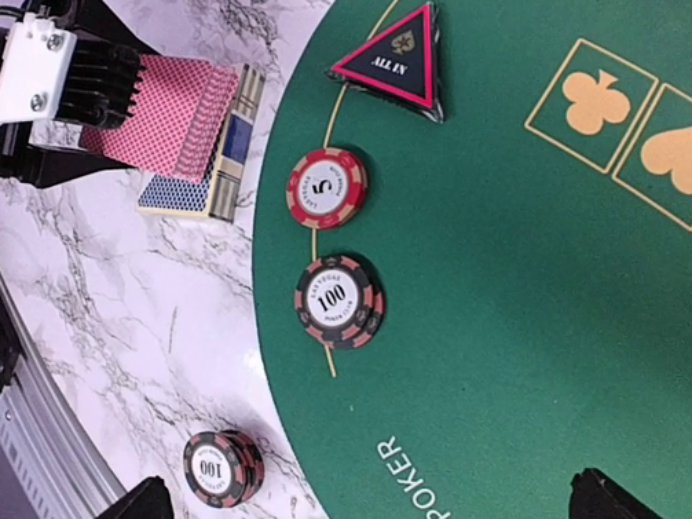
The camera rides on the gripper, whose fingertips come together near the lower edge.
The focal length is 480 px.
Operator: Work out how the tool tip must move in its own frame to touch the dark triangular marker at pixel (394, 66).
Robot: Right: 12 mm, up: 81 mm, forward: 175 mm.
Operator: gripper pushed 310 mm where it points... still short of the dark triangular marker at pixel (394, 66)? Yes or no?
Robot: No.
